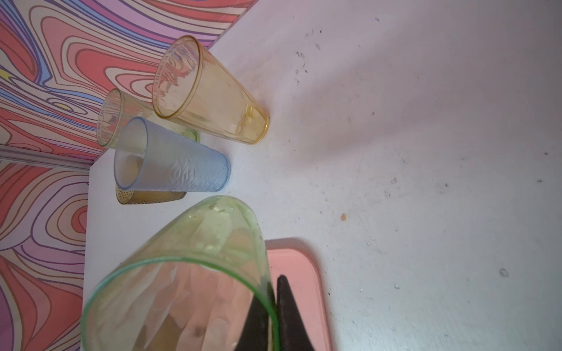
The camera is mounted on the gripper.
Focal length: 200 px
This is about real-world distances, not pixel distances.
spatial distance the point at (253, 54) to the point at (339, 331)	0.39m.
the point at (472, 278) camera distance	0.17m.
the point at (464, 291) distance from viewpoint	0.17m.
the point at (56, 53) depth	0.40m.
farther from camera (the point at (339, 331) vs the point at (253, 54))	The point at (253, 54).
